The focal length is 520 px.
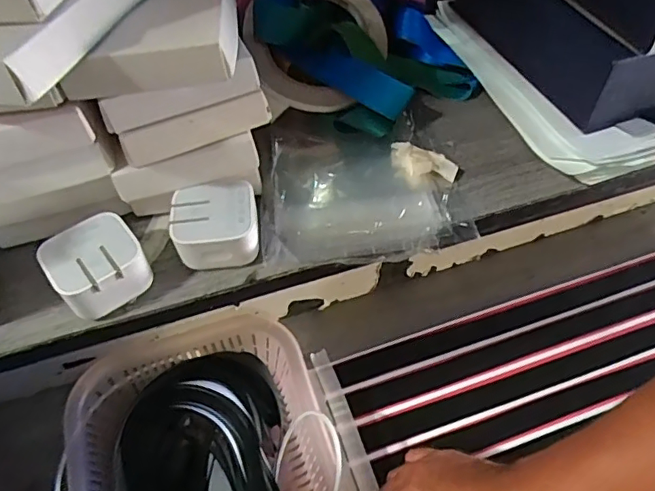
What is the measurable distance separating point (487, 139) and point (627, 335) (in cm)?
35.3

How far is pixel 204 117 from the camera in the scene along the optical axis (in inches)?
10.96

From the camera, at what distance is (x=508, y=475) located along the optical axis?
1.268ft

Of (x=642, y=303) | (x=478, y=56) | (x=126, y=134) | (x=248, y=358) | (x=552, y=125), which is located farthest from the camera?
(x=642, y=303)

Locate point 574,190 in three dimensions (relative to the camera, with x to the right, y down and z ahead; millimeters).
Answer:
(155, -35, 326)

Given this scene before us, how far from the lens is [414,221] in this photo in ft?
1.00

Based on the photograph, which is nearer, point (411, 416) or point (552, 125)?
point (552, 125)

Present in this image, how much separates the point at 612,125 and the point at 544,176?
5.7 centimetres

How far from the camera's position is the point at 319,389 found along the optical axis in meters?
0.55

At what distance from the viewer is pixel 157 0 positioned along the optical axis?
30.5cm

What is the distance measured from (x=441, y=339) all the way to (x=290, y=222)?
33.2cm

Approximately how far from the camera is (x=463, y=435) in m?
0.52

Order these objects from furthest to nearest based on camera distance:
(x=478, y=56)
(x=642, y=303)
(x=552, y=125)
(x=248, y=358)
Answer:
(x=642, y=303)
(x=248, y=358)
(x=478, y=56)
(x=552, y=125)

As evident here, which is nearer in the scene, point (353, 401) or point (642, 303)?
point (353, 401)

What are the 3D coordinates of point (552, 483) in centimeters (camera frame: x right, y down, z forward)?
(15.7, 16.6, 36.3)

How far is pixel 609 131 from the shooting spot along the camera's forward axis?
33.3 centimetres

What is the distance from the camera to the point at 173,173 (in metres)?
0.29

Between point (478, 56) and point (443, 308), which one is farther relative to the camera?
point (443, 308)

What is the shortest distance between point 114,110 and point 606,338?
54.6cm

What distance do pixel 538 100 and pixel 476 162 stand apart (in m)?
0.06

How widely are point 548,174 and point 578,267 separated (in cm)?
33.9

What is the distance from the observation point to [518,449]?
51.2cm

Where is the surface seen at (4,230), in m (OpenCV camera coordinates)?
(-0.185, -0.009, 0.298)
